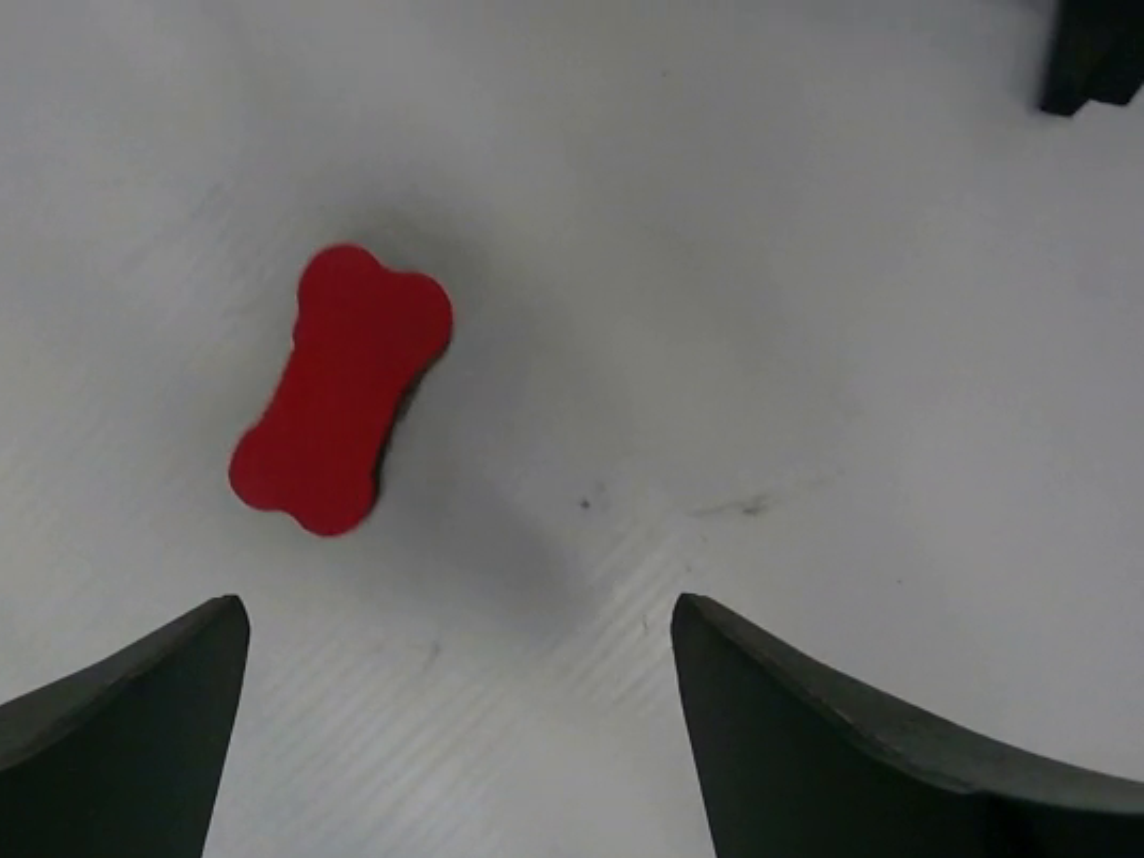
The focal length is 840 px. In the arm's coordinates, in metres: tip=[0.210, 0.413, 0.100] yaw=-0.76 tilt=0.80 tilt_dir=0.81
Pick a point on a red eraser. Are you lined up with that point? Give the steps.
Red eraser: at (372, 325)
Spot straight below the gripper: (457, 559)
Offset right in the picture ≈ -0.022 m
Offset up in the picture ≈ 0.064 m
Picture right, in the arm's axes = (cos(yaw), sin(yaw)) = (cos(-0.76), sin(-0.76)) = (0.725, -0.689)
Picture up, in the arm's axes = (-sin(yaw), cos(yaw)) = (0.689, 0.725)
Move = offset right × picture right + offset up × picture up = -0.022 × (0.725, -0.689) + 0.064 × (0.689, 0.725) = (0.028, 0.062) m
Goal = tip + move = (0.210, 0.413) + (0.028, 0.062) = (0.238, 0.475) m
Distance to move = √(0.028² + 0.062²) = 0.068 m
Lined up (within 0.02 m)? 0.068 ≥ 0.02, so no
